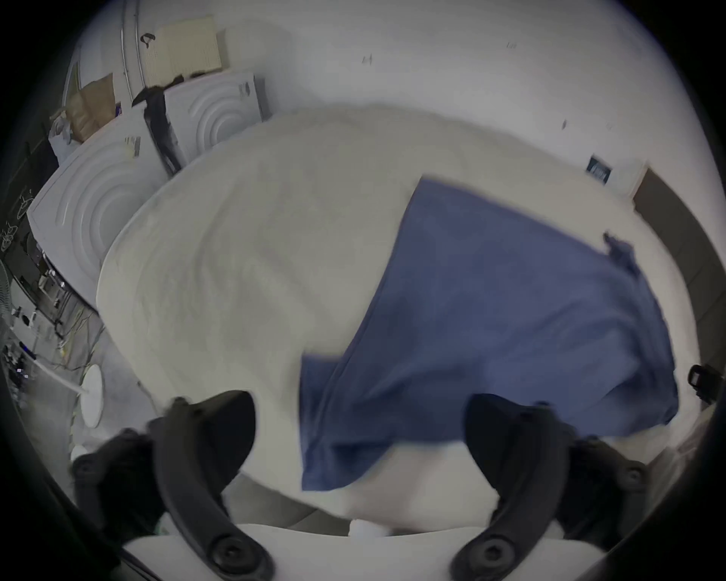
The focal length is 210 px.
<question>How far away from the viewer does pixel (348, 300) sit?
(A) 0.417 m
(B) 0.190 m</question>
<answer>B</answer>
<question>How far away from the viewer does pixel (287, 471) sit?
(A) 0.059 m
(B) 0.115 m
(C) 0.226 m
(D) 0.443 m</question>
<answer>B</answer>
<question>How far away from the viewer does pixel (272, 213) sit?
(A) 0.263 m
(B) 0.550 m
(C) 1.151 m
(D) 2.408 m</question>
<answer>A</answer>
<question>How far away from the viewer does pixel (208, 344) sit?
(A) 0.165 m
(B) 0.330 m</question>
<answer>A</answer>
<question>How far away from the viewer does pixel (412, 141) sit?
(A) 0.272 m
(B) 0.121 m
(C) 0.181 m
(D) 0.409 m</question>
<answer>D</answer>
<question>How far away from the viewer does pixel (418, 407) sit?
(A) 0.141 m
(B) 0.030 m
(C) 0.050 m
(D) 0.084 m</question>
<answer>A</answer>
